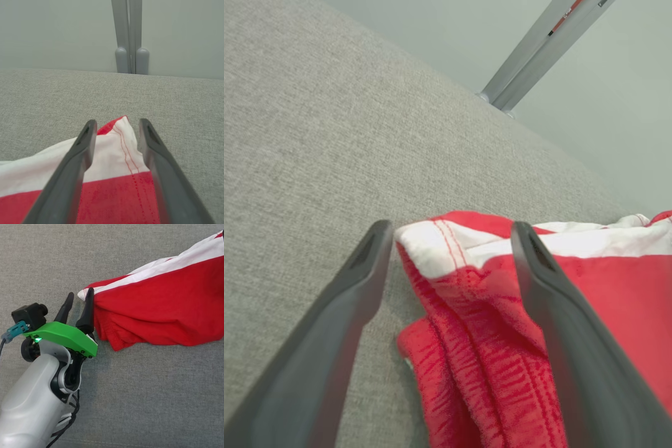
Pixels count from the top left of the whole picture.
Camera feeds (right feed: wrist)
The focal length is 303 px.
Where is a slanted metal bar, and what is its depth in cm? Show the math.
Location: (542, 51)
Edge pixels: (527, 30), (559, 59)
Apparent size = √((559 − 527)² + (59 − 30)²) = 43 px
Physical size ≈ 7.7 cm
Depth = focal length × physical size ÷ apparent size = 303 × 7.7 ÷ 43 = 54.3 cm
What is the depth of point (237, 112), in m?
0.138
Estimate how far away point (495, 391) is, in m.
0.103
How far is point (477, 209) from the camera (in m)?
0.190
